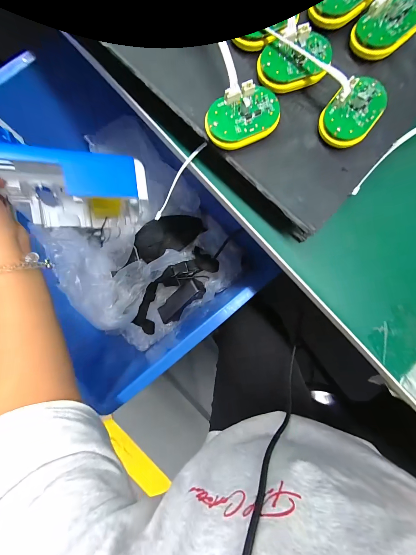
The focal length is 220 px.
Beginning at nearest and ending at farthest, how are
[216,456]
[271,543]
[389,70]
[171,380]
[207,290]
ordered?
[271,543], [389,70], [216,456], [207,290], [171,380]

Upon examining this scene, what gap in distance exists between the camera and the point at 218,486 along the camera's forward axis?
0.20 meters

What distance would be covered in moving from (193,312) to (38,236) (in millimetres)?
417

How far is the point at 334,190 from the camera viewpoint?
0.18 m

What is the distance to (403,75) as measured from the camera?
18.3cm

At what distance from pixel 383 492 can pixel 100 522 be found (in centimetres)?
23.0

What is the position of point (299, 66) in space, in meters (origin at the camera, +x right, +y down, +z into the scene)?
(0.067, -0.154, 0.164)

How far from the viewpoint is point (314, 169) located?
0.18 m

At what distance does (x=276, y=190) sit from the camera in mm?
175

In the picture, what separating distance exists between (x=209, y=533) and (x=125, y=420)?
34.71 inches

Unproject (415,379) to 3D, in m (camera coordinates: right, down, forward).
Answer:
(0.188, 0.093, 0.203)

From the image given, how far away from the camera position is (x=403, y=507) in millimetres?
180

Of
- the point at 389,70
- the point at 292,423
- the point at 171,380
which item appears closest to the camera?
the point at 389,70

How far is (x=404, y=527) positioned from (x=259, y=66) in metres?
0.36

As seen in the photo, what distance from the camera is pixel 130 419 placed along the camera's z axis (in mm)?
893

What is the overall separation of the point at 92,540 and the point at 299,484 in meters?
0.16

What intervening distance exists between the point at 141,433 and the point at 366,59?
3.730 feet

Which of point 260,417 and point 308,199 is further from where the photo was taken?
point 260,417

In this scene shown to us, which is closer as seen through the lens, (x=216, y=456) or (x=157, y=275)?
(x=216, y=456)

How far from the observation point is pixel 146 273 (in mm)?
484

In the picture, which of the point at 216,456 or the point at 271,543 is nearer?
the point at 271,543

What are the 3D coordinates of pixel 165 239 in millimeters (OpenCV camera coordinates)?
(-109, -100, 580)

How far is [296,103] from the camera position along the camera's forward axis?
0.17 meters
